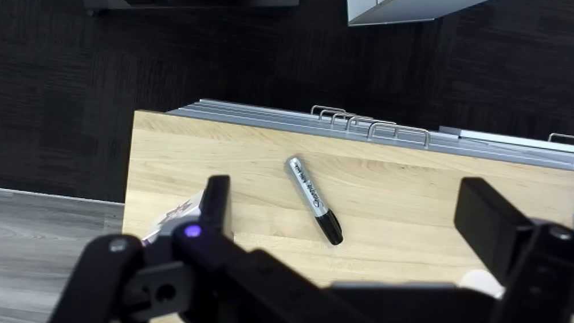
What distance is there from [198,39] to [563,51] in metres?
1.28

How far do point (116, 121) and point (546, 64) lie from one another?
1.52 m

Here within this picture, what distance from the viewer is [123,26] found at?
4.432 feet

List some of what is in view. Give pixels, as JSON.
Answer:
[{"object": "box", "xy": [180, 213]}]

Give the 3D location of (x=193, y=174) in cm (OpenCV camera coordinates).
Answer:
(-13.0, 1.8, 57.5)

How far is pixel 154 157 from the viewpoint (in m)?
0.56

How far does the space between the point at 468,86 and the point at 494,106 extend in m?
0.12

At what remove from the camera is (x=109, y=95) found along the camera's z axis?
4.564ft

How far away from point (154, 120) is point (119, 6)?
0.92 m

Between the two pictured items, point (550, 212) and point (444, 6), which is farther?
point (444, 6)

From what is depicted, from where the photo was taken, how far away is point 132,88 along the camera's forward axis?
1.39m

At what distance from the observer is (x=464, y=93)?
4.967 feet

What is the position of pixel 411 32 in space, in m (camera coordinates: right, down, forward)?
(0.424, -0.445, 1.456)

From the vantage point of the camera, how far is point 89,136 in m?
1.41

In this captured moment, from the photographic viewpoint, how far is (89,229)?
148.0 centimetres

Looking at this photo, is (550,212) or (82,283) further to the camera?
(550,212)

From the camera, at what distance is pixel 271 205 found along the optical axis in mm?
595

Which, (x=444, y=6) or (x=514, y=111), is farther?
(x=514, y=111)
